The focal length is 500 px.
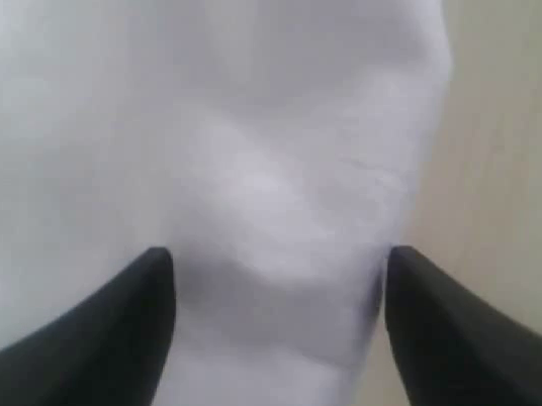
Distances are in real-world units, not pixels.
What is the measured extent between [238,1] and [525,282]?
13.6 centimetres

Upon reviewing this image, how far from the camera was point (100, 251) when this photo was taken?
0.549 ft

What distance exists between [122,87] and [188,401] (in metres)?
0.106

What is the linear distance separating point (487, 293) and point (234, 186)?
96 millimetres

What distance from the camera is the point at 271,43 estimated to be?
0.161 m

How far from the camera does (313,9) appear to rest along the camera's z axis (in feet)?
0.527

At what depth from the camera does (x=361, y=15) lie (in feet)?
0.528

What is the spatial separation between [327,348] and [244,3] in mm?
117

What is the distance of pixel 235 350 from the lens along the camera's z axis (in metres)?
0.168

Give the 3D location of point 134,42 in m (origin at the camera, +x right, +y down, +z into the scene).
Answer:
(-0.044, -0.052, 0.162)

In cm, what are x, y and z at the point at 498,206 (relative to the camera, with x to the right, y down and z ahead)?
(7.8, 0.1, 17.1)

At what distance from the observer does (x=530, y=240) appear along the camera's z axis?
0.566 ft

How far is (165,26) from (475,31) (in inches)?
4.06

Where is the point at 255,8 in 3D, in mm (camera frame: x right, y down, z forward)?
(-5, -63, 160)

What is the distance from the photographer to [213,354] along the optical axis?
16.9 centimetres

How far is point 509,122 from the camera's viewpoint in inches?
6.64

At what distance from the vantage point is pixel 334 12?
0.161 meters

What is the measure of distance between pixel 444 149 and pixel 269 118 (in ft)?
0.200
